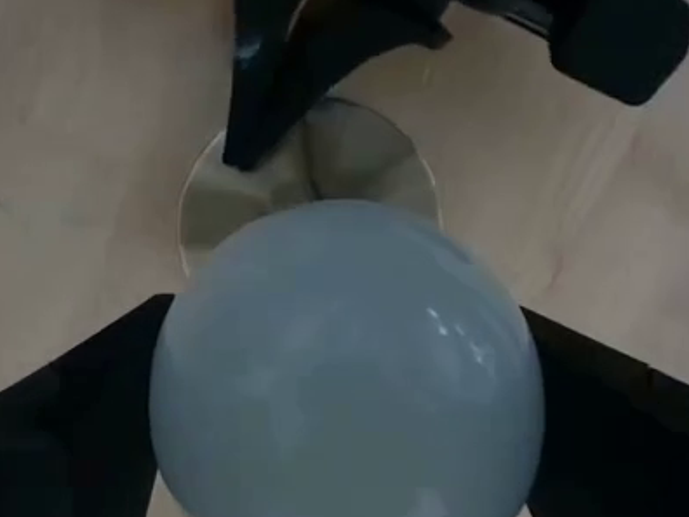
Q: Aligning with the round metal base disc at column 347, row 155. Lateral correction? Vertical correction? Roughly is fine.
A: Shift it 0.02 m to the right and 0.00 m up.
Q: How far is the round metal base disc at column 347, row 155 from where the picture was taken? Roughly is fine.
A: Around 0.22 m.
